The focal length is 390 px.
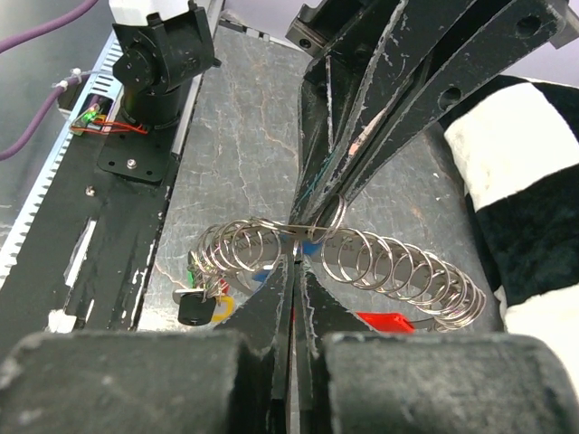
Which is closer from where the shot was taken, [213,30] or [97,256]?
[97,256]

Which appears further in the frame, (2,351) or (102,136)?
(102,136)

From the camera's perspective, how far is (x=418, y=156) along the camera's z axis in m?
0.625

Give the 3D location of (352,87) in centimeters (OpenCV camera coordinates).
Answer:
(2.8, -5.7, 17.2)

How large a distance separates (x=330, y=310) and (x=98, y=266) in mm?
350

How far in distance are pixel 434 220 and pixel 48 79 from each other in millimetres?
534

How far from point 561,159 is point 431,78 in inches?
17.45

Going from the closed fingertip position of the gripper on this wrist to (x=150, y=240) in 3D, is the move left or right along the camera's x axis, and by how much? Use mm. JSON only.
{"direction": "left", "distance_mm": 147}

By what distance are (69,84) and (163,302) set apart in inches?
11.38

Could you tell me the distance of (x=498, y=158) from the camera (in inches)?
20.85

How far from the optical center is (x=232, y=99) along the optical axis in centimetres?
55.1

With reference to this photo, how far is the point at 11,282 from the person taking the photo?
34.8cm

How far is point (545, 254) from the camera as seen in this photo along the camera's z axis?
1.520 ft

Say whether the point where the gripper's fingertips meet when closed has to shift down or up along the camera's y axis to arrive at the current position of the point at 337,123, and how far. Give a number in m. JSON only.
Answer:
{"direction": "up", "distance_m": 0.057}

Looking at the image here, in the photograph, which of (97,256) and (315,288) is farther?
(97,256)

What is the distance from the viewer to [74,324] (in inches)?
13.80

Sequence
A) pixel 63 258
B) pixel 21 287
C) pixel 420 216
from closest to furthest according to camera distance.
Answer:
pixel 21 287
pixel 63 258
pixel 420 216

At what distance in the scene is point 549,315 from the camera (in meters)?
0.432

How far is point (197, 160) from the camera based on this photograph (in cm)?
48.2

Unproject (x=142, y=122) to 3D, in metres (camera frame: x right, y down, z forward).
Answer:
(-0.170, -0.109, 0.456)

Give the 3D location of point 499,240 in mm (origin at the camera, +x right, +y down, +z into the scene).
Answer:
(279, 31, 510)

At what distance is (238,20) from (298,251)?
0.625 metres

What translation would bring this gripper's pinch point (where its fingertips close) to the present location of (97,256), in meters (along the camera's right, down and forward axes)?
(-0.189, 0.021, 0.235)

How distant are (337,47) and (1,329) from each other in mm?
349

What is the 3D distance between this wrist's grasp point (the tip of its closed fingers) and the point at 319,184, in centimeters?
3.3

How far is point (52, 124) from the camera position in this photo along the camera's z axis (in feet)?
1.438

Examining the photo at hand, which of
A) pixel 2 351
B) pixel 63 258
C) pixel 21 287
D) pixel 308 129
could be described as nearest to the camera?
pixel 308 129
